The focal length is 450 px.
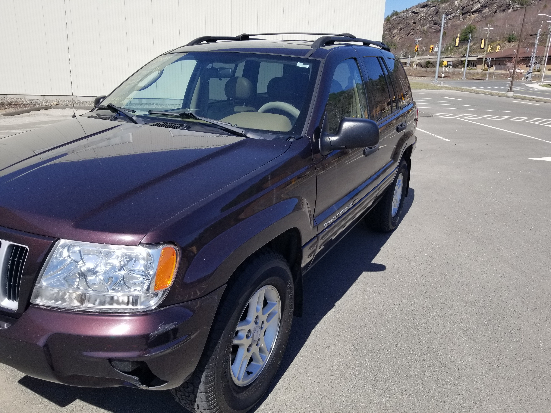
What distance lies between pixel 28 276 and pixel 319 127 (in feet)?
5.99

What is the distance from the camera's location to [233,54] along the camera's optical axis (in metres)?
3.42

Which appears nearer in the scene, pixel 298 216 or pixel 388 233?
pixel 298 216

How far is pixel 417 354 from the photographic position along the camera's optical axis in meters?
3.06

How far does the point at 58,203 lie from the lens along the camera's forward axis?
6.25 feet

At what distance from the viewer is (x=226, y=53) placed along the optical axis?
136 inches

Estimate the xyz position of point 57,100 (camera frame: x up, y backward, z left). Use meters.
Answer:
(4.23, -18.05, 8.74)

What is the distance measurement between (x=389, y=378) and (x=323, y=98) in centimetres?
184

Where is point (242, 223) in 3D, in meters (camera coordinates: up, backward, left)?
(-0.08, -2.11, 0.15)

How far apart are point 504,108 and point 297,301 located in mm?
23027

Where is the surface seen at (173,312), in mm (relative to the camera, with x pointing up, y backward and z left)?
(-422, -1802, 408)

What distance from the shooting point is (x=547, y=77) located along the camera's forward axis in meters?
70.4

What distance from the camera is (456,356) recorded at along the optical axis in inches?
120

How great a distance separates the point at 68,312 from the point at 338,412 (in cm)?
156

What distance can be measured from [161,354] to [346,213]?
2.04m

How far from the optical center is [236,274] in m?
2.14

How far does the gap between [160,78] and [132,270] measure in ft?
7.71

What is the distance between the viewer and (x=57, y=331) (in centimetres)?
173

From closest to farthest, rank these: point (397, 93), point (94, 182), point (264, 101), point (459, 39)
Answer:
point (94, 182) < point (264, 101) < point (397, 93) < point (459, 39)

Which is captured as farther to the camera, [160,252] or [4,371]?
[4,371]

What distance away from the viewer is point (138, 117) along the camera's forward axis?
3154 millimetres

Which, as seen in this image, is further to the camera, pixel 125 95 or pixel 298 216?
pixel 125 95

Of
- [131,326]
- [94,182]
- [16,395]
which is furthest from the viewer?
[16,395]
